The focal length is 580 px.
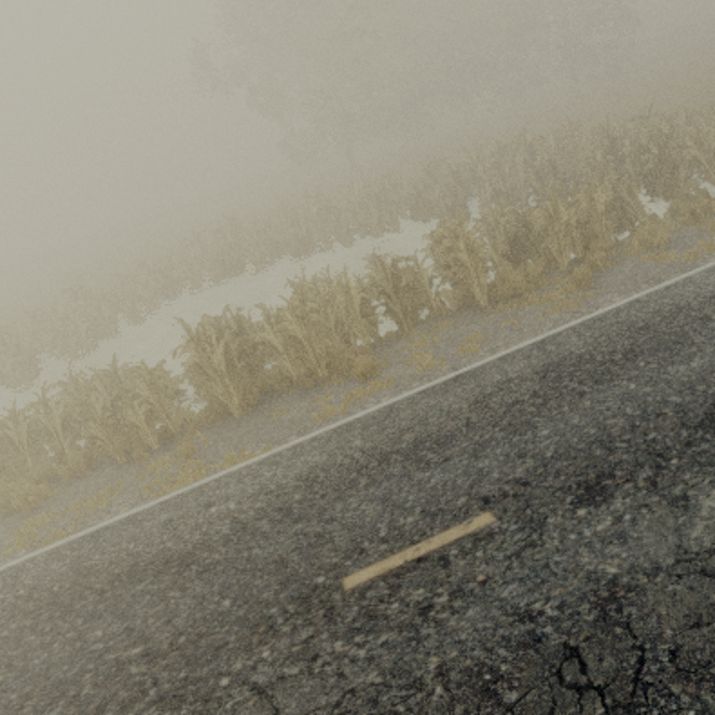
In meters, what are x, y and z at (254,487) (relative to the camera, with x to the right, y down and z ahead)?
(-1.51, 1.93, 8.59)

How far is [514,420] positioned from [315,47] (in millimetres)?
32740

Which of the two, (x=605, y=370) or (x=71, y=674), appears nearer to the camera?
(x=71, y=674)

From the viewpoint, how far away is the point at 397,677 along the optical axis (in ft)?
16.4

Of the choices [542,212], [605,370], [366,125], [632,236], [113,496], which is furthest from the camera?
[366,125]

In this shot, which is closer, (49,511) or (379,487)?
(379,487)

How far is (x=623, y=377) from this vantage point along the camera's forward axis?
7808 millimetres

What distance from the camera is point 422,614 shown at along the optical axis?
547 cm

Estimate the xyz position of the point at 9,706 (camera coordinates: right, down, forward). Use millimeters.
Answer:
(-3666, 3706, 6256)

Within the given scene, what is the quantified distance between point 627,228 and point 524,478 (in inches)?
386

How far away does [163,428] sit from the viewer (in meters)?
11.7

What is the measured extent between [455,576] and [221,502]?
4.07 m

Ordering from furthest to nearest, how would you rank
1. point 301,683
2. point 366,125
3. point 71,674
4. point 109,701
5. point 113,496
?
point 366,125, point 113,496, point 71,674, point 109,701, point 301,683

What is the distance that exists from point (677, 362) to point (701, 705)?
4.77 meters

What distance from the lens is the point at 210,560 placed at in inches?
288

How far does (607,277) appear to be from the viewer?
37.9ft

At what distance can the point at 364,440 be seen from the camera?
8.72 m

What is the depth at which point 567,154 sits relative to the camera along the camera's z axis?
66.1 ft

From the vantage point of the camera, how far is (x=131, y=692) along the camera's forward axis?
585 cm
